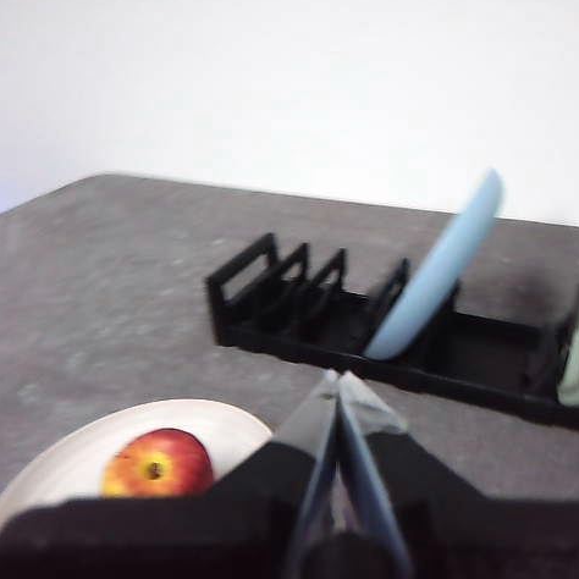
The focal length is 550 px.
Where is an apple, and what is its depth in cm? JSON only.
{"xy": [165, 462], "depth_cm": 35.4}
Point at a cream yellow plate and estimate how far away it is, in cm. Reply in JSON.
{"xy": [65, 474], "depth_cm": 41.7}
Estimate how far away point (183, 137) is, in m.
0.967
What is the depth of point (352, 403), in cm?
11.3
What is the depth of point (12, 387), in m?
0.528
